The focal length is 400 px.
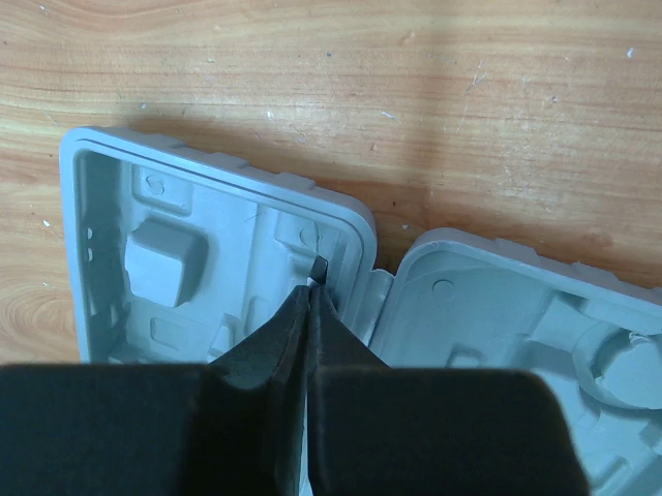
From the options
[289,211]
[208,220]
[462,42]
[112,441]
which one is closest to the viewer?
[112,441]

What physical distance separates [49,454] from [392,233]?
13.1 centimetres

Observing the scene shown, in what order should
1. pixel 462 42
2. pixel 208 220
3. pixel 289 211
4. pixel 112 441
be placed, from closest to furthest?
pixel 112 441 → pixel 462 42 → pixel 289 211 → pixel 208 220

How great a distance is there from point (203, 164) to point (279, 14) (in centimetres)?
5.5

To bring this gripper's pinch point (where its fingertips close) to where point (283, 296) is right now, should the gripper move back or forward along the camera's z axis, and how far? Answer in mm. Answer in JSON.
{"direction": "forward", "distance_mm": 26}

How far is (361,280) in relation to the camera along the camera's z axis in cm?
14.7

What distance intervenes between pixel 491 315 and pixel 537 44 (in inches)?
3.59

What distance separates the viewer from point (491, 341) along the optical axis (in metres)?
0.155

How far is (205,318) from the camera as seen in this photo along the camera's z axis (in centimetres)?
19.2

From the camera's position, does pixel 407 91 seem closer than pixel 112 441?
No

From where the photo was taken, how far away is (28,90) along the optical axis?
0.164m

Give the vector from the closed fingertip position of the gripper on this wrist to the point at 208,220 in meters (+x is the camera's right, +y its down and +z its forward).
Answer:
(-0.044, -0.030, 0.020)

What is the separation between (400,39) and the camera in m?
0.123

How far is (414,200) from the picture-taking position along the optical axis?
0.471 ft

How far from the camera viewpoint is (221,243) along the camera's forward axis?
0.173 m

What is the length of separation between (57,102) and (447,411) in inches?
7.57

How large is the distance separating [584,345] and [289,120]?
0.135m

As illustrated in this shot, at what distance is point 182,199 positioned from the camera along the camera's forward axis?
167mm

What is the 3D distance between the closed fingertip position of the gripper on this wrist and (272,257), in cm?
3.0

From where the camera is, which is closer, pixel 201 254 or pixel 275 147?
pixel 275 147

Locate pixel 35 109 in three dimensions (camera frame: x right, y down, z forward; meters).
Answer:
(-0.123, -0.057, 0.167)

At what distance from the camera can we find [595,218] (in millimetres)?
131

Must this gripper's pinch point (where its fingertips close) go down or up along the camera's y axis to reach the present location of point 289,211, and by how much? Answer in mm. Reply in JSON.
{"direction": "up", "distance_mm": 31}

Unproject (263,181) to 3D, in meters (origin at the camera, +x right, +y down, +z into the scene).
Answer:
(-0.022, -0.022, 0.138)

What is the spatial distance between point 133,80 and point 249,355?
0.122 metres

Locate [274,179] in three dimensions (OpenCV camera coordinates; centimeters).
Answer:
(-1.9, -2.3, 14.1)
